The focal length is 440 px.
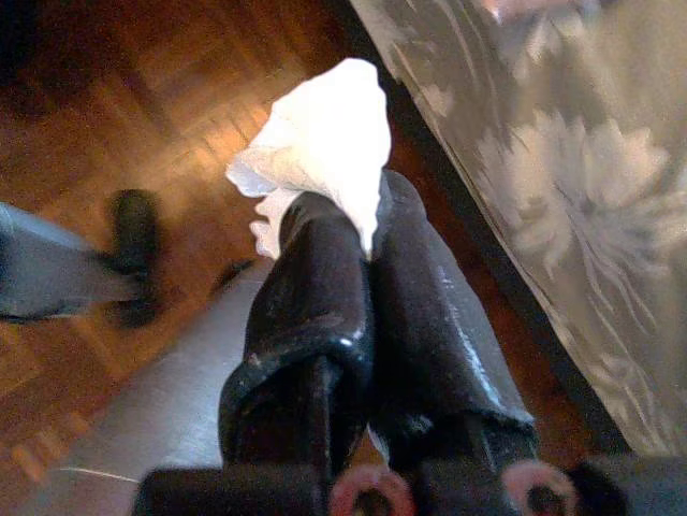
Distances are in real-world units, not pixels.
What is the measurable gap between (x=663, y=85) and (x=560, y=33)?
2.25 inches

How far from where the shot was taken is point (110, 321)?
663 mm

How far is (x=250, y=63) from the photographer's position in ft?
2.032

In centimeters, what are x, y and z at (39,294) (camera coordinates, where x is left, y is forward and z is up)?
(21.5, 31.1, -2.7)

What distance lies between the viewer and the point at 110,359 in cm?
67.2

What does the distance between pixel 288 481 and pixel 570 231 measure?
343 mm

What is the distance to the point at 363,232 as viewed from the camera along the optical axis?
65 mm

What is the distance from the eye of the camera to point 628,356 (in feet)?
1.283

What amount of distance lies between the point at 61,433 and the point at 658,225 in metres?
0.828

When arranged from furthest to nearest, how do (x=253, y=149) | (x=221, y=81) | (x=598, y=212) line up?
(x=221, y=81), (x=598, y=212), (x=253, y=149)

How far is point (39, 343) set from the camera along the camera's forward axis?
2.198 feet

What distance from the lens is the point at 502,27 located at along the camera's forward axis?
0.823 ft

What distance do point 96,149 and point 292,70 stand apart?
1.014ft

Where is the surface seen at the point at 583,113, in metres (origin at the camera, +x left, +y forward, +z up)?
(-0.141, 0.246, 0.082)

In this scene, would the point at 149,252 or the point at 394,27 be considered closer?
the point at 394,27

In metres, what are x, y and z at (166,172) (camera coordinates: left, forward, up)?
(0.254, 0.638, 0.123)

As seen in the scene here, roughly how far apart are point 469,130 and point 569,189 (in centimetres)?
10.4

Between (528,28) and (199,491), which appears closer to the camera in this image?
(199,491)

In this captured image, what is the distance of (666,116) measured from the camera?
8.68 inches

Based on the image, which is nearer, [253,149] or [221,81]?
[253,149]

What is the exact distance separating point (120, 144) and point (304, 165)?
651 mm

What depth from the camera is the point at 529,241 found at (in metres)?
0.390

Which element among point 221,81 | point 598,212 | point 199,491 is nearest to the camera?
point 199,491
